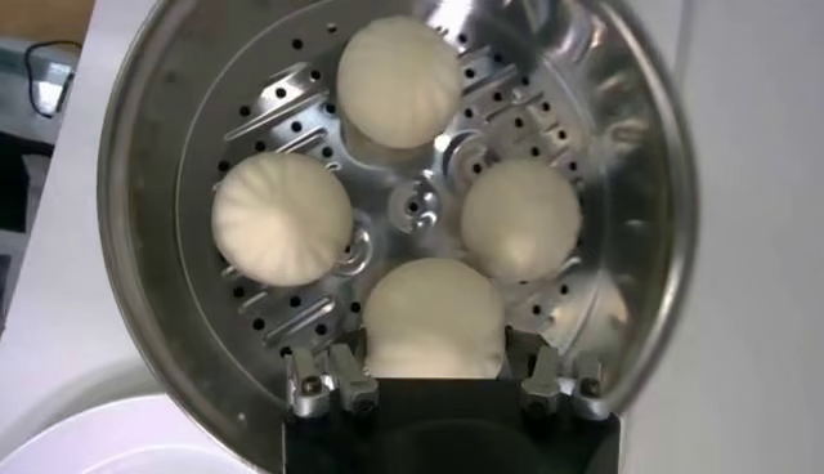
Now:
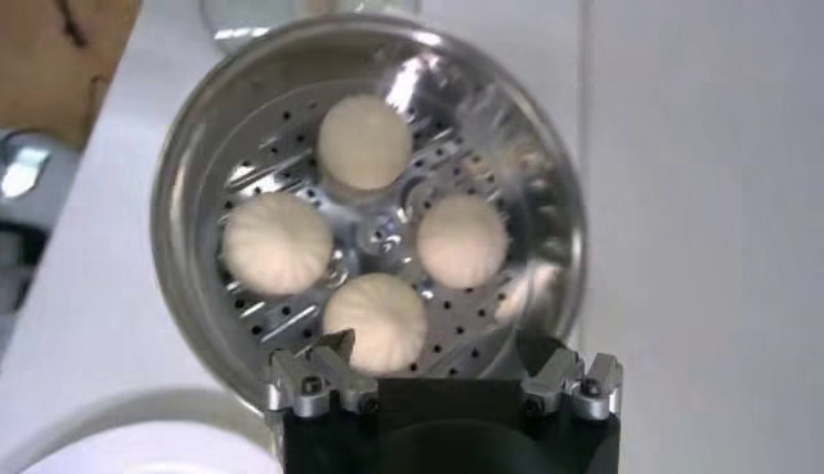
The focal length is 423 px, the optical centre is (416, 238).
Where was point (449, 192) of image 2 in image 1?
[507, 152]
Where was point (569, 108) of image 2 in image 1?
[662, 31]
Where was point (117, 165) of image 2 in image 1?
hidden
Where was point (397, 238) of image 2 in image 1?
[434, 215]
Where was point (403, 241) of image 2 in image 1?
[444, 217]
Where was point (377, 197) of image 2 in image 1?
[414, 156]
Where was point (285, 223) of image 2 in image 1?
[288, 198]
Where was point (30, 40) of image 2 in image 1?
out of view
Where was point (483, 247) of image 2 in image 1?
[549, 235]
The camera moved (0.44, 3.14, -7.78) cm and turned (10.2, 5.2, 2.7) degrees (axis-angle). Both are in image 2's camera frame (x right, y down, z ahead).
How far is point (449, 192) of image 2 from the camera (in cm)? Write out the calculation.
In image 1: (507, 152)
Lens distortion: small
With the camera's turn undone = (507, 152) rotated by (-10.2, -5.2, -2.7) degrees = (464, 226)
Disparity in y = 226 - 192 = 34 px
Pixels from centre = 226 - 238 = -12 px
Depth = (focal length · move down - pixels from centre · move ahead) / disparity = (423 · 3.14 - (-12) · (-7.78)) / 34 = (1328.22 - 93.36) / 34 = 1234.86 / 34 = 36.3 cm
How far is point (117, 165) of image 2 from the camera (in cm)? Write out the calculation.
In image 1: hidden, so can't triangulate
Depth ≈ 44.6 cm
